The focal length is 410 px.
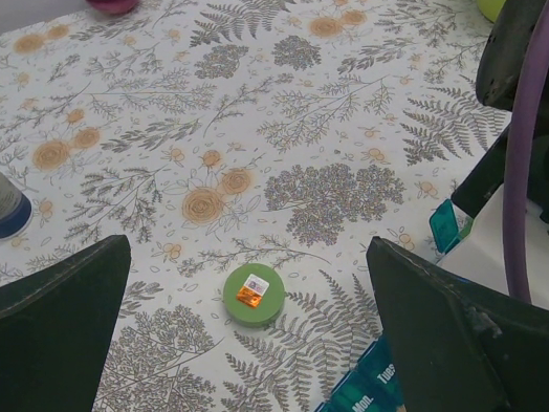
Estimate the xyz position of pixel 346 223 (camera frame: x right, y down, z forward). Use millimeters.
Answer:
(65, 16, 377)

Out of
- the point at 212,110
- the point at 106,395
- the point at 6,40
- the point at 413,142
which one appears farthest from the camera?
the point at 6,40

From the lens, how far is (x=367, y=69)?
18.67 inches

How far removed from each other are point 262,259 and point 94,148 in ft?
0.72

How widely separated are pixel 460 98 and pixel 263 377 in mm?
350

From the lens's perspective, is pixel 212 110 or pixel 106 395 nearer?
pixel 106 395

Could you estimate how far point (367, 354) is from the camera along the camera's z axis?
0.30 metres

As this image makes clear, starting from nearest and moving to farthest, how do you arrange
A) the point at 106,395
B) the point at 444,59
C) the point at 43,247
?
the point at 106,395 → the point at 43,247 → the point at 444,59

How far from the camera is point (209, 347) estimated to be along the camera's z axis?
0.33m

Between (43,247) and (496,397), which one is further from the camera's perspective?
(43,247)

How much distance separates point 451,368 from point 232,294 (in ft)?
0.82

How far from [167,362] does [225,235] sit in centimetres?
11.7

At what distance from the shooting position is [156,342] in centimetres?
32.7

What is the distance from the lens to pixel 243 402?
12.02 inches

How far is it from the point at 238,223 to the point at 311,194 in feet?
0.25

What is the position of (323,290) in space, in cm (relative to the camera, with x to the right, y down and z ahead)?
(4.0, 7.1, 34.6)

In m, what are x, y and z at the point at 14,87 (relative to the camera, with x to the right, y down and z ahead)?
(-0.316, -0.144, 0.476)

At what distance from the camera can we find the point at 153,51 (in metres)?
0.50

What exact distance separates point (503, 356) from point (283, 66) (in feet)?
1.48

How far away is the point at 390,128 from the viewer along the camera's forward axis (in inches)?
16.94

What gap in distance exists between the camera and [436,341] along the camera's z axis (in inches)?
3.88

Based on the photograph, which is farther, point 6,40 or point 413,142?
point 6,40

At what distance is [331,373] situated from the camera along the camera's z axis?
1.032ft
